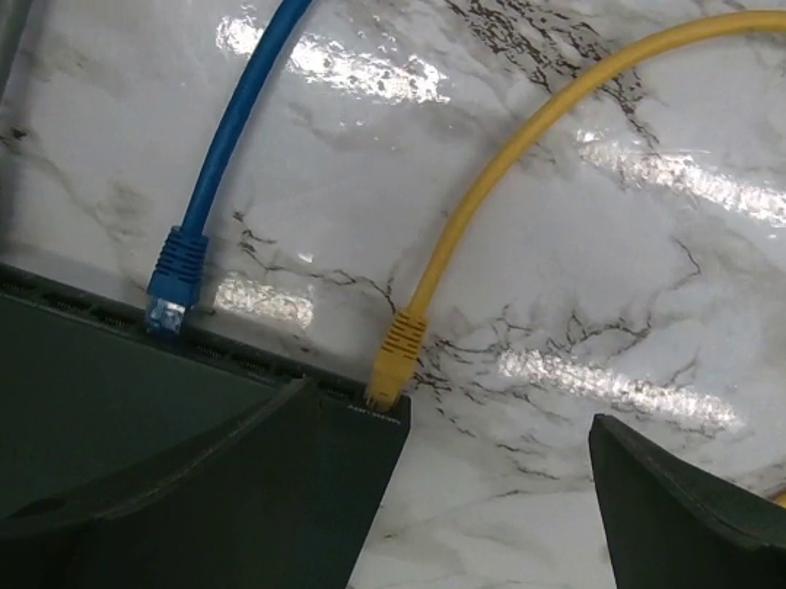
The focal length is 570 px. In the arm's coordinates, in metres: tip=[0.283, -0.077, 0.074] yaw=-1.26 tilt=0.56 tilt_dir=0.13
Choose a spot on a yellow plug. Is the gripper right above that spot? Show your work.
Yellow plug: at (397, 360)
Spot straight below the gripper: (434, 355)
Offset right in the image: about -0.012 m
Offset up in the image: about 0.004 m
Image right, in the arm's axes = (cos(yaw), sin(yaw)) = (cos(-1.26), sin(-1.26)) = (0.306, -0.952)
Image up, in the arm's axes = (-sin(yaw), cos(yaw)) = (0.952, 0.306)
Move = offset right * image right + offset up * image up = -0.012 * (0.306, -0.952) + 0.004 * (0.952, 0.306) = (0.000, 0.013) m
Goal = tip + move = (0.283, -0.077) + (0.000, 0.013) = (0.283, -0.064) m
Length of the move = sqrt(0.000^2 + 0.013^2) = 0.013 m
Lined up (within 0.02 m)? 0.013 < 0.02, so yes
